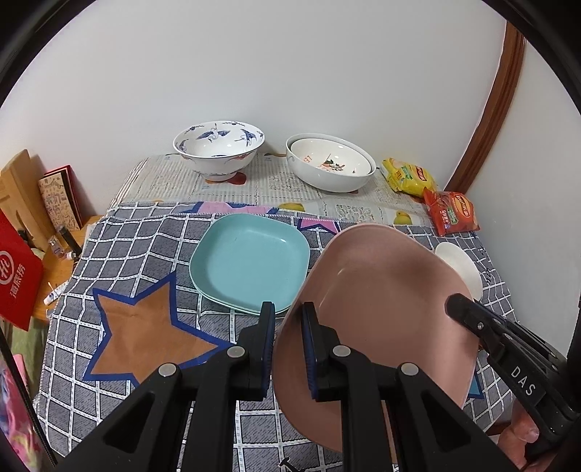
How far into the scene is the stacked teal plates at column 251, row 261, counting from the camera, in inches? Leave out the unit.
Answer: 11.7
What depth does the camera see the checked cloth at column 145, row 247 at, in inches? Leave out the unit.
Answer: 10.8
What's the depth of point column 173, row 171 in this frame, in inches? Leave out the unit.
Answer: 16.4
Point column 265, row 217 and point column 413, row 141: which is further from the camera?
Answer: point column 413, row 141
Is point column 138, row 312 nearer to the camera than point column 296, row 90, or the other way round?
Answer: point column 138, row 312
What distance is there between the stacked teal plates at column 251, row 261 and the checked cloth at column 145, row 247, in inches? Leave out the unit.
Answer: 6.2
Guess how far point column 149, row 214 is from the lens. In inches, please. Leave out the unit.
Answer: 12.8
